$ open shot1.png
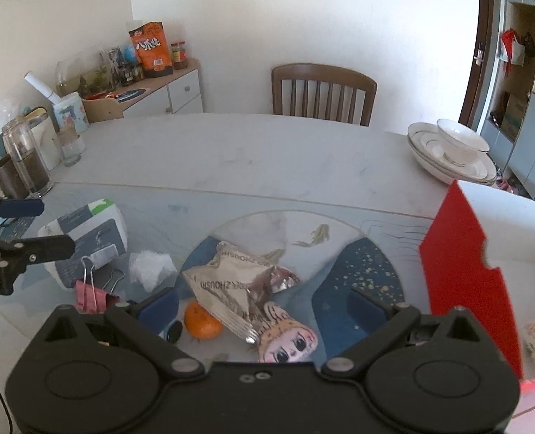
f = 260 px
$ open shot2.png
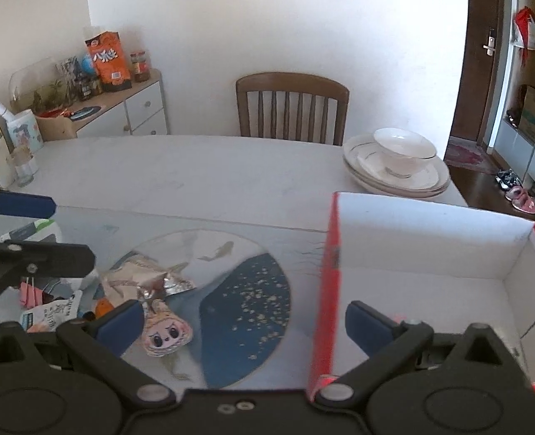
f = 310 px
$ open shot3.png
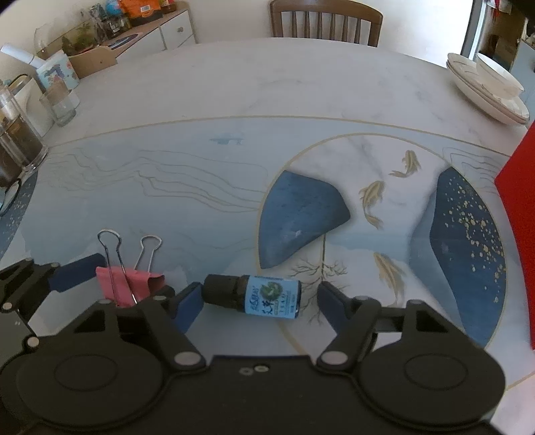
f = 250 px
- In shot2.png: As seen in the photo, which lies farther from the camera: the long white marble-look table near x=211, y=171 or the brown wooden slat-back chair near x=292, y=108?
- the brown wooden slat-back chair
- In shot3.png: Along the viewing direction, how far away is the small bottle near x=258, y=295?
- 132 mm
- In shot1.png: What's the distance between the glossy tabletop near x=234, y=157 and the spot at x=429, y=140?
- 378 mm
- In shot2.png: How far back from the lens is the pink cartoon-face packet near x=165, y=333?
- 279 mm
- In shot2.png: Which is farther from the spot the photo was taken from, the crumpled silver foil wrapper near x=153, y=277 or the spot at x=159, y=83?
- the spot at x=159, y=83
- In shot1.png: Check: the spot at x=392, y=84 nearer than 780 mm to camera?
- no
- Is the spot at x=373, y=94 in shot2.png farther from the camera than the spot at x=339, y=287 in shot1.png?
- yes
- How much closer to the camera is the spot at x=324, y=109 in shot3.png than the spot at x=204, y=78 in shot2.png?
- 969 mm
